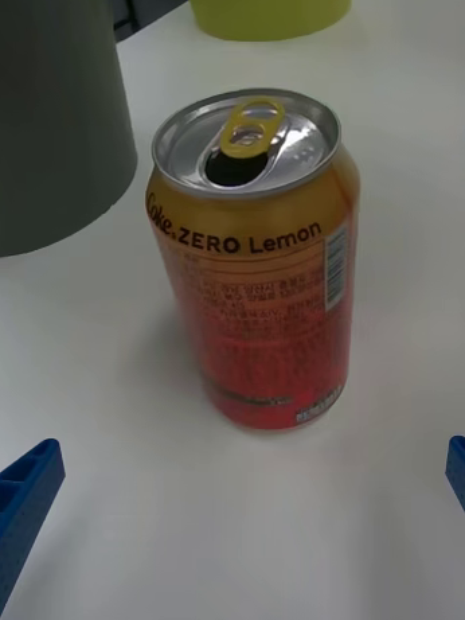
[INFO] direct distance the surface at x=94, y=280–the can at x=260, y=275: 175 millimetres.
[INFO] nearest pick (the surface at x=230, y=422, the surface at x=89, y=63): The surface at x=230, y=422.
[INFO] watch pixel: Can't see any watch.
